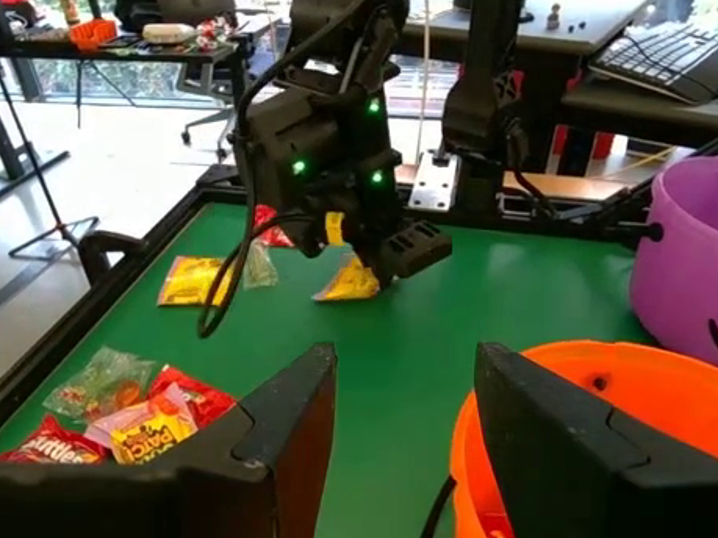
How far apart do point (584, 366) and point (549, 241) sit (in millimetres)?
347

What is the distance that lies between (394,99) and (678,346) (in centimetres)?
311.9

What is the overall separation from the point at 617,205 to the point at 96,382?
1.807 ft

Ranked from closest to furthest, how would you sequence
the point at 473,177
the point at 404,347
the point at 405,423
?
the point at 405,423
the point at 404,347
the point at 473,177

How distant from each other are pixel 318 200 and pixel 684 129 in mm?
670

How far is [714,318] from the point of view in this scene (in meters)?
0.40

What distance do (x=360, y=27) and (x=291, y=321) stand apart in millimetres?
266

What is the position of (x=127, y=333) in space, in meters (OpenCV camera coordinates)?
(-0.220, 0.062, 0.472)

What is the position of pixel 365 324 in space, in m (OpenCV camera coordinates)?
(0.005, 0.053, 0.484)

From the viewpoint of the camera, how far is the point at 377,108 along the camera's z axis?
1.268 ft

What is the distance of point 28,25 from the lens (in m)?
2.06

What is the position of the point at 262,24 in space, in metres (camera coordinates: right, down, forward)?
(-0.414, -1.040, 2.149)

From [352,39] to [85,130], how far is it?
3456 mm

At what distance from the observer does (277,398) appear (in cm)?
7.6

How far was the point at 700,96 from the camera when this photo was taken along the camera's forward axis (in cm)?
81.2

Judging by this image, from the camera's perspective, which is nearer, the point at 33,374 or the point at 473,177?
the point at 33,374

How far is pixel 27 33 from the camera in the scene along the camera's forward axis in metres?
1.94

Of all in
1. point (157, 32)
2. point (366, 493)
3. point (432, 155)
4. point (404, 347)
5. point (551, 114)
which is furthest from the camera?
point (157, 32)

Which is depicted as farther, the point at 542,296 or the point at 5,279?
the point at 5,279

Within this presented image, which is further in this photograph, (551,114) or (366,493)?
(551,114)

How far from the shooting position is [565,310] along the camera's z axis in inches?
19.73

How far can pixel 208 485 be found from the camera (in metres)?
0.04

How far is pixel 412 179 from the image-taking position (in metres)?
0.70
